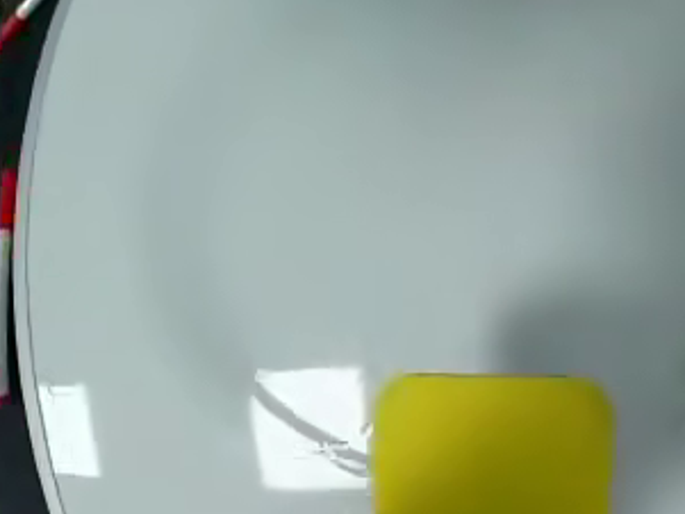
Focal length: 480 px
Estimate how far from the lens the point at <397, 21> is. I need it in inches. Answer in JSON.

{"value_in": 7.4}

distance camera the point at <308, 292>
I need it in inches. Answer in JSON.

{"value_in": 7.3}

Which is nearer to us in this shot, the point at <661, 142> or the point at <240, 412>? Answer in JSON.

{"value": "point at <661, 142>"}

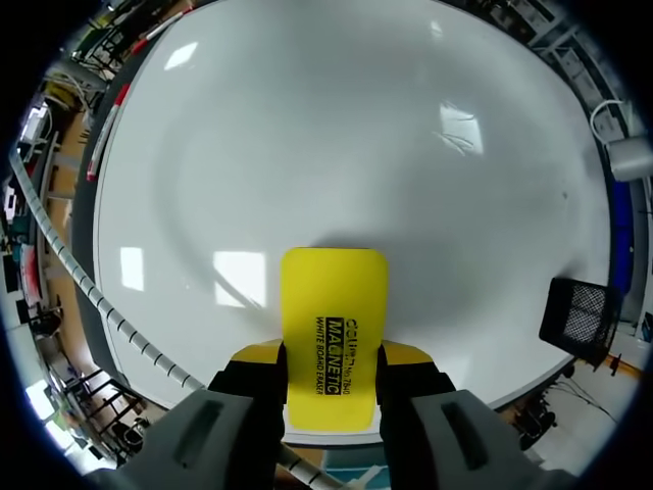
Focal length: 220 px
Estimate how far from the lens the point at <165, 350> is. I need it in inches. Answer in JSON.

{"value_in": 5.4}

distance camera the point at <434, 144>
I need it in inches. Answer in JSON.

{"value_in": 5.2}

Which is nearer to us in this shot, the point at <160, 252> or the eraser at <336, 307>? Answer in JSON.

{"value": "eraser at <336, 307>"}

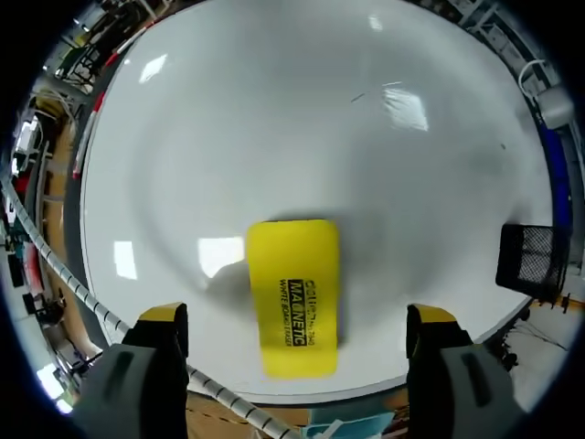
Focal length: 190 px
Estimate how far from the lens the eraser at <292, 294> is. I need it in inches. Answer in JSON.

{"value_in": 4.0}

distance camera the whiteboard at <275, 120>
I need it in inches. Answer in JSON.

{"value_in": 5.0}

